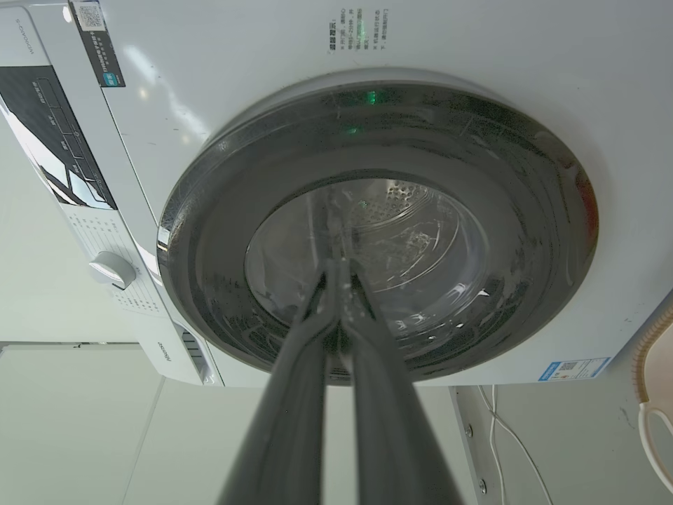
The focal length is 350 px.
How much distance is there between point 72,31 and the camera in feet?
0.925

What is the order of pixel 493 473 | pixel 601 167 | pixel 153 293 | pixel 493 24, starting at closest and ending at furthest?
pixel 493 24 → pixel 601 167 → pixel 153 293 → pixel 493 473

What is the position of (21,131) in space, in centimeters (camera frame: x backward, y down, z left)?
(-34.3, -12.5, 32.6)

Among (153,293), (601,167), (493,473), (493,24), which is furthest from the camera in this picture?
(493,473)

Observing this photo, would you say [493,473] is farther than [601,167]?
Yes

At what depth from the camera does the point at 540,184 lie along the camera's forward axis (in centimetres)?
31.5

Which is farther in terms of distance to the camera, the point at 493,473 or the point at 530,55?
the point at 493,473

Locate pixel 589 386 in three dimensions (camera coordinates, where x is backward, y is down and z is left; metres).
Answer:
(-0.702, 0.274, -0.518)

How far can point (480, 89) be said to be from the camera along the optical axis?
1.013 feet

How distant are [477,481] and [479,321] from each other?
1147mm

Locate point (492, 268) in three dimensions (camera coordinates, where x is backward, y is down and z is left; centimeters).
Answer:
(-41.2, 1.9, -18.4)

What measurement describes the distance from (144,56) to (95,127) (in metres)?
0.103

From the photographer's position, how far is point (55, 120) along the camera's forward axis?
1.103 ft

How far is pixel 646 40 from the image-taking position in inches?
11.40

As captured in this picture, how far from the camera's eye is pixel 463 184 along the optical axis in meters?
0.317

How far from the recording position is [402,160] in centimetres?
29.8

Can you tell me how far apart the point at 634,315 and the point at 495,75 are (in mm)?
466

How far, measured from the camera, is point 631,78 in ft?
1.015

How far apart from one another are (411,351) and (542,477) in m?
0.695

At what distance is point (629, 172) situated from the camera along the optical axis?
1.212ft

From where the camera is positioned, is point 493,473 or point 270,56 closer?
point 270,56

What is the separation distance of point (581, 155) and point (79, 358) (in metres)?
1.857

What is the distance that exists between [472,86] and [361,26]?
111mm
